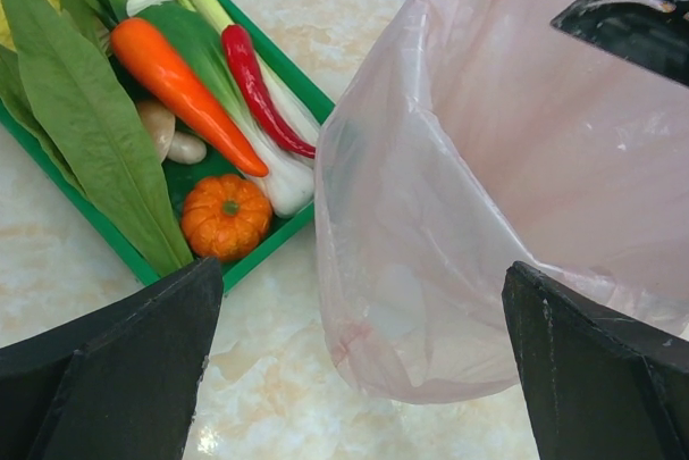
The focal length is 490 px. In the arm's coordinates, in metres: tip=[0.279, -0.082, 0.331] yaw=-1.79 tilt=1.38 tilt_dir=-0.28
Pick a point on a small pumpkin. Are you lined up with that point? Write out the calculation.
Small pumpkin: at (227, 209)
Going straight down, the gripper lands at: (246, 402)
Gap right in the image ≈ -0.039 m
Gap up in the image ≈ 0.146 m
Image right, in the arm's axes = (cos(yaw), sin(yaw)) = (cos(-1.79), sin(-1.79)) = (-0.217, -0.976)
Image up, in the arm's axes = (-sin(yaw), cos(yaw)) = (0.976, -0.217)
Move = gap right × image right + gap up × image up = -0.039 × (-0.217, -0.976) + 0.146 × (0.976, -0.217) = (0.151, 0.006) m
Goal = tip + move = (0.279, -0.082) + (0.151, 0.006) = (0.430, -0.076) m
Length of the move = √(0.151² + 0.006²) = 0.151 m
Lined up (within 0.02 m)? 0.151 ≥ 0.02, so no
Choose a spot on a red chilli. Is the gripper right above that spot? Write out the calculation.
Red chilli: at (237, 44)
Going straight down, the gripper lands at: (246, 402)
Gap right in the image ≈ -0.052 m
Gap up in the image ≈ 0.292 m
Image right, in the arm's axes = (cos(yaw), sin(yaw)) = (cos(-1.79), sin(-1.79)) = (-0.217, -0.976)
Image up, in the arm's axes = (-sin(yaw), cos(yaw)) = (0.976, -0.217)
Move = gap right × image right + gap up × image up = -0.052 × (-0.217, -0.976) + 0.292 × (0.976, -0.217) = (0.296, -0.013) m
Goal = tip + move = (0.279, -0.082) + (0.296, -0.013) = (0.575, -0.095) m
Length of the move = √(0.296² + (-0.013)²) = 0.296 m
Lined up (within 0.02 m)? 0.296 ≥ 0.02, so no
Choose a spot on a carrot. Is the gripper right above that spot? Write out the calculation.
Carrot: at (143, 50)
Going straight down, the gripper lands at: (246, 402)
Gap right in the image ≈ -0.126 m
Gap up in the image ≈ 0.257 m
Image right, in the arm's axes = (cos(yaw), sin(yaw)) = (cos(-1.79), sin(-1.79)) = (-0.217, -0.976)
Image up, in the arm's axes = (-sin(yaw), cos(yaw)) = (0.976, -0.217)
Move = gap right × image right + gap up × image up = -0.126 × (-0.217, -0.976) + 0.257 × (0.976, -0.217) = (0.278, 0.067) m
Goal = tip + move = (0.279, -0.082) + (0.278, 0.067) = (0.557, -0.015) m
Length of the move = √(0.278² + 0.067²) = 0.286 m
Lined up (within 0.02 m)? 0.286 ≥ 0.02, so no
